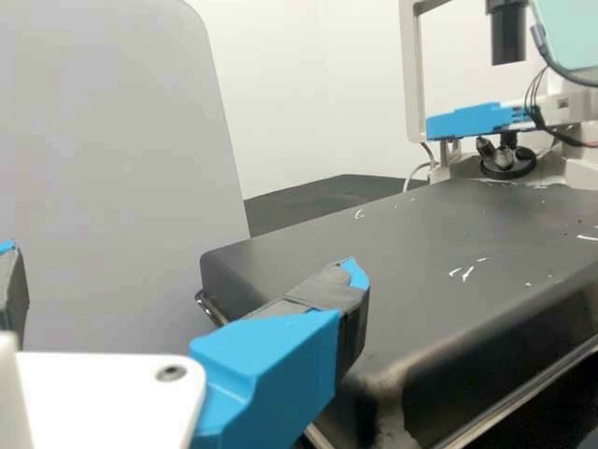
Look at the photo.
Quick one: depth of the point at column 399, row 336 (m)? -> 0.220 m.
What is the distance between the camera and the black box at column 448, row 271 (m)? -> 0.286 m.
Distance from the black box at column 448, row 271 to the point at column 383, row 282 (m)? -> 0.045 m.
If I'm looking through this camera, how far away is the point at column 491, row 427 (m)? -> 0.213 m.
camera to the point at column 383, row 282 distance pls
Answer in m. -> 0.285 m.
